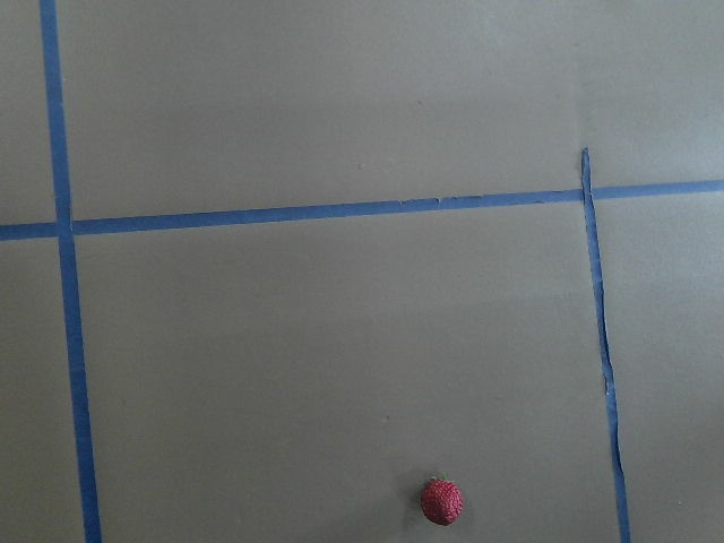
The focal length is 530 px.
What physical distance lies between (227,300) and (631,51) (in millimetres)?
407

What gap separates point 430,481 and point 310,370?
0.409 feet

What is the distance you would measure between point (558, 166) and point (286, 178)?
0.226m

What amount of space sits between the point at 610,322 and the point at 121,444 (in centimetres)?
38.9

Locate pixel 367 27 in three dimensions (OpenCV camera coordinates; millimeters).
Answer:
(3, -191, 406)

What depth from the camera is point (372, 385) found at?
0.393 metres

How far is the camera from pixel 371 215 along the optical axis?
400 mm

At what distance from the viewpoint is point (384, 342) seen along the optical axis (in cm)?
39.7

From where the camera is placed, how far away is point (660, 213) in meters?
0.462

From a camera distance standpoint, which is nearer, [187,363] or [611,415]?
[187,363]

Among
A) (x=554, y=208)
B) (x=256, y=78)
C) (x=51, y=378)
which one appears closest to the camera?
(x=51, y=378)

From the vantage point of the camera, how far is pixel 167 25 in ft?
1.217

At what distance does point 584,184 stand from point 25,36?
0.431 m

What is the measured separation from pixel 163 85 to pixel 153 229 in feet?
0.333

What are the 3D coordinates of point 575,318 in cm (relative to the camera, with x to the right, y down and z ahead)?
(17.6, 3.6, 43.7)

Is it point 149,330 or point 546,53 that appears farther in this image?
point 546,53

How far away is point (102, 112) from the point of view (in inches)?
14.11

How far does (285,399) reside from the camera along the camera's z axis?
0.378m

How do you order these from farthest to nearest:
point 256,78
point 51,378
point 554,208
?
point 554,208 > point 256,78 > point 51,378

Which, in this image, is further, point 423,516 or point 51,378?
point 423,516

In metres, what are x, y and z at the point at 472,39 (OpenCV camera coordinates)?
(0.089, -0.191, 0.427)

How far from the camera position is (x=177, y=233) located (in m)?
0.366

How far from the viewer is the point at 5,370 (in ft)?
1.104
